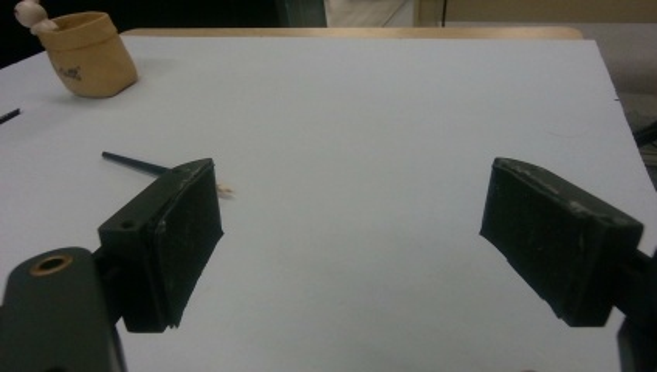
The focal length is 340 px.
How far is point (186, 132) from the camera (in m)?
0.310
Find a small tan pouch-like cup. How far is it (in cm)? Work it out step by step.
Location: (85, 48)
Edges: (57, 71), (120, 38)
Span in the image = sqrt((120 - 57)**2 + (71 - 38)**2) = 71 px
Real span ~ 7.8 cm
Distance from the camera = focal length * real span / span in the image = 340 * 7.8 / 71 = 37.4 cm
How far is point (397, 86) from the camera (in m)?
0.321
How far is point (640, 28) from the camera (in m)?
1.847
